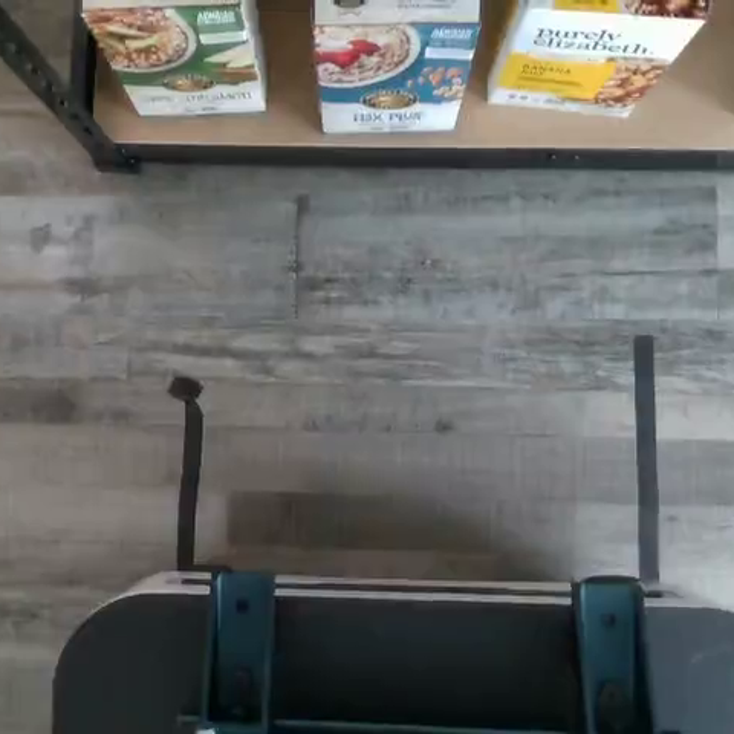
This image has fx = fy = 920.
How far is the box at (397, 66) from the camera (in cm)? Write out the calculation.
Actual size: about 12.4 cm
Edges: (317, 66), (470, 66)
Size in pixels = 470 - 317 = 153 px
Distance from the camera = focal length * actual size / size in pixels = 920 * 12.4 / 153 = 74.6 cm
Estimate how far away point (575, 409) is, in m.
0.938
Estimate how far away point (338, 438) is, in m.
0.962
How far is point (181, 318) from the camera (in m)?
0.986
